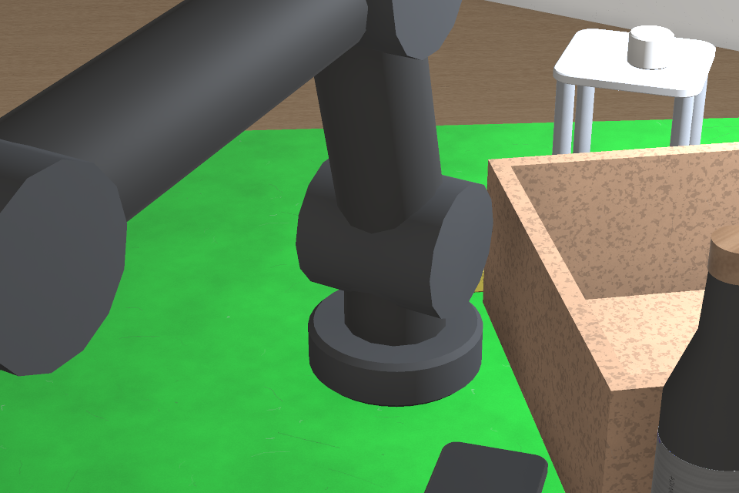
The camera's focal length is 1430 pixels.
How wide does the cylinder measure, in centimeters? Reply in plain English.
Width-wise, the cylinder comes in at 3.5cm.
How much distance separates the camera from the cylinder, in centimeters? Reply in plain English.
In this image, the depth of the cylinder is roughly 116.2cm.
